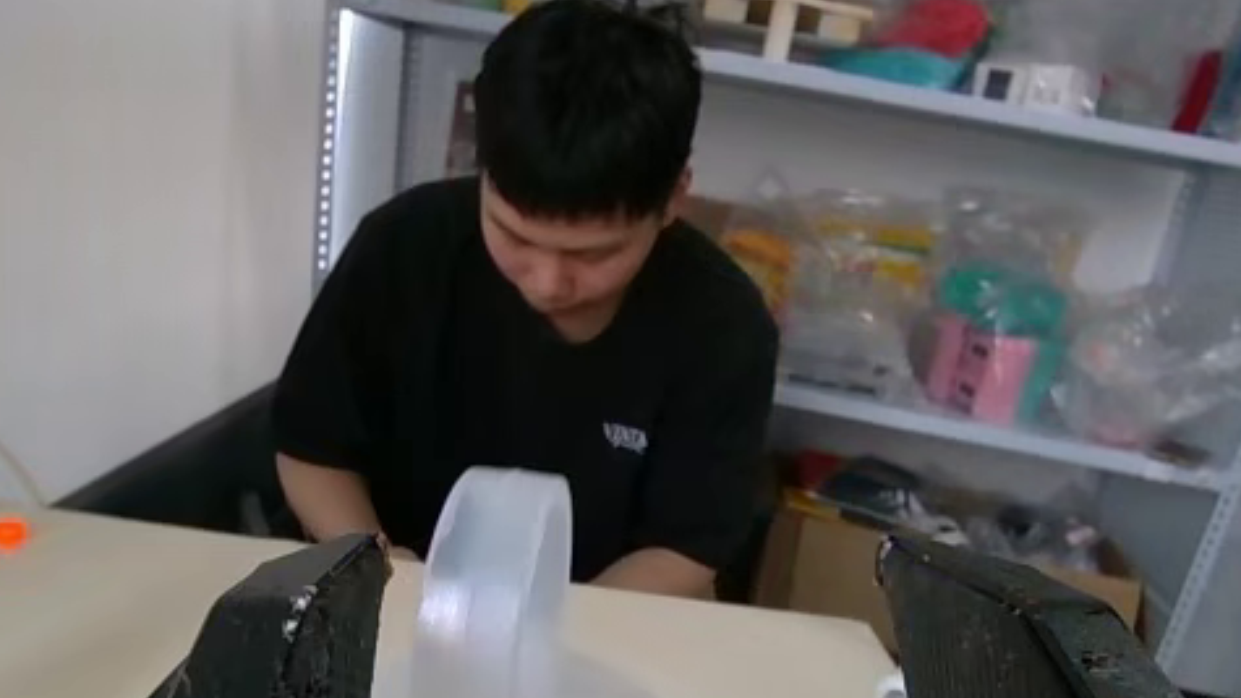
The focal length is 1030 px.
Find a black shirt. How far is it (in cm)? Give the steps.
Location: (581, 351)
Edges: (299, 338), (764, 426)
Span in pixels = sqrt((764 - 299)^2 + (426 - 338)^2) = 473 px
True span ≈ 45.3 cm
Distance from the camera = focal length * true span / span in pixels = 1030 * 45.3 / 473 = 98.6 cm
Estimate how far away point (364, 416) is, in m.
0.98
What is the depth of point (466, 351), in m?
0.96
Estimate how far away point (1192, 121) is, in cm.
152.4
